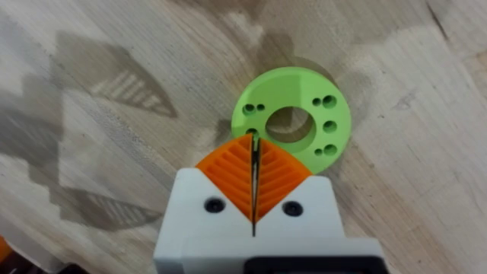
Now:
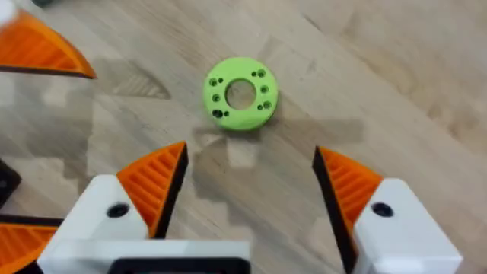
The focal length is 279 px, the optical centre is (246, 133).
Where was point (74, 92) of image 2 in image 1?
[33, 76]
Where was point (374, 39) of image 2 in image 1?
out of view
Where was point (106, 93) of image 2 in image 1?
[81, 85]
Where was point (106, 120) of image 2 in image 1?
[84, 123]
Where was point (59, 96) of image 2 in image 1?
[12, 77]
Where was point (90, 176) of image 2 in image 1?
[66, 187]
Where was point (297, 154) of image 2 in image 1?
[342, 211]
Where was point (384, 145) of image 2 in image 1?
[466, 222]
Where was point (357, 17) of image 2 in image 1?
out of view
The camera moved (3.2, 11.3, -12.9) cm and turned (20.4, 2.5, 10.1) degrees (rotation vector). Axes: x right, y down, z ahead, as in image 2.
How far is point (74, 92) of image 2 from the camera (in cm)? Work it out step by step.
Same point in image 1: (33, 76)
Lens distortion: small
Corrected for the turn = (33, 76) rotated by (-20.4, -2.5, -10.1) degrees = (11, 217)
Shift in y = 217 - 92 = 125 px
Pixels from centre = 217 - 133 = 84 px
Depth = (focal length * move down - pixels from centre * move ahead) / shift = (279 * 11.3 - 84 * (-12.9)) / 125 = (3152.7 - (-1083.6)) / 125 = 4236.3 / 125 = 33.9 cm
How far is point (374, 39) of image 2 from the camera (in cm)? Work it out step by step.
Same point in image 1: out of view, so can't triangulate
Estimated depth ≈ 34.6 cm
